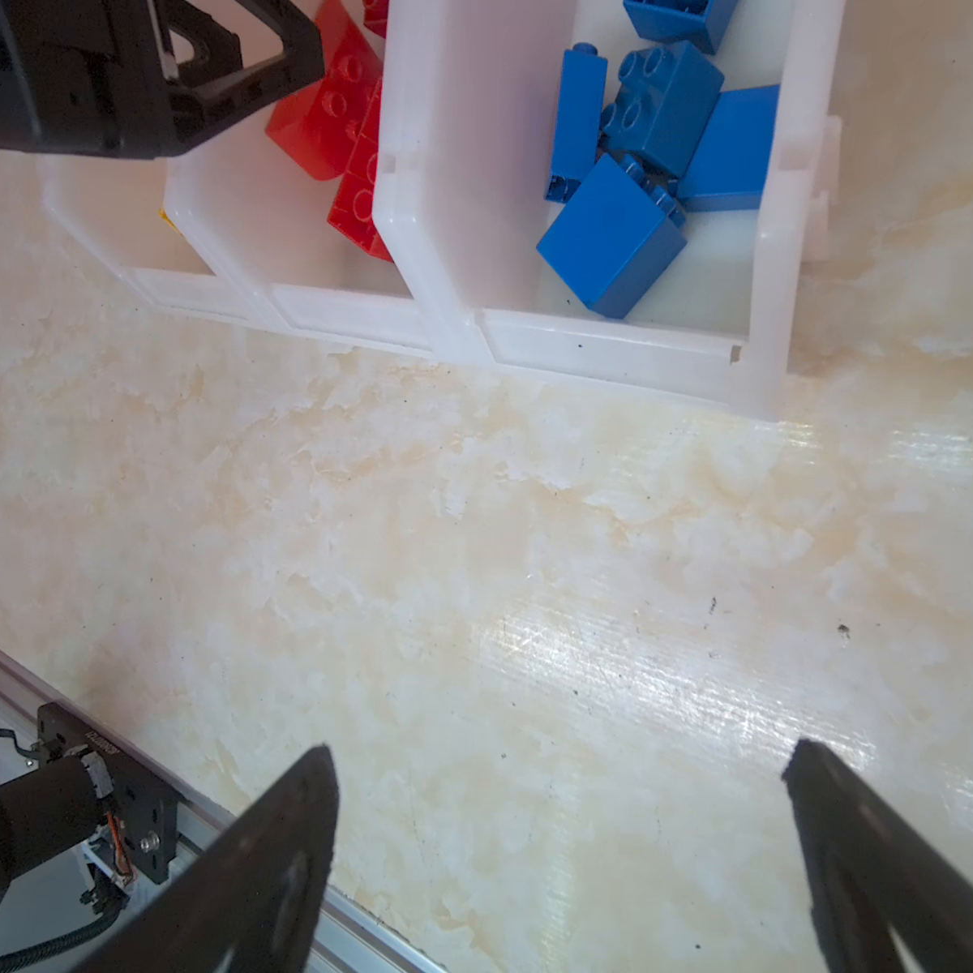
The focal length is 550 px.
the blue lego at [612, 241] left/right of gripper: right
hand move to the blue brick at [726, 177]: 5.7 cm right, then 8.6 cm up, then 14.2 cm forward
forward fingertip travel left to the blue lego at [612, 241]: 13.7 cm
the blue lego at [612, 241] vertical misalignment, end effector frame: 6.8 cm up
